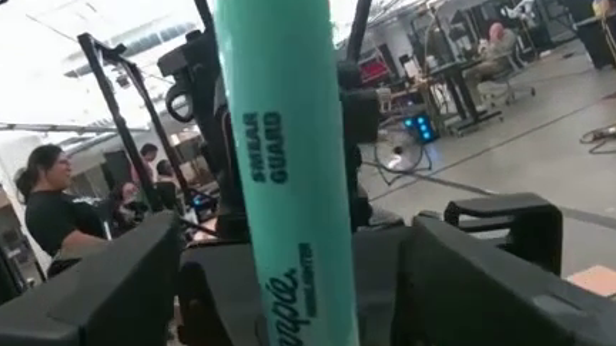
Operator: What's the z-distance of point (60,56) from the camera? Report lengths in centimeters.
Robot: About 396.0 cm.
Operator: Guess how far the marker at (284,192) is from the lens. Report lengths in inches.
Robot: About 3.4 in.
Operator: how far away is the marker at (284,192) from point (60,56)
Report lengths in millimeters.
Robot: About 4612 mm.
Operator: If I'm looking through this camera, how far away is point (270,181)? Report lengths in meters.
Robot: About 0.085 m.
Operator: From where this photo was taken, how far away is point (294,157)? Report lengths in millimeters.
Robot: About 84 mm.
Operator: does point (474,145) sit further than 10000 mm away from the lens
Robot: No.
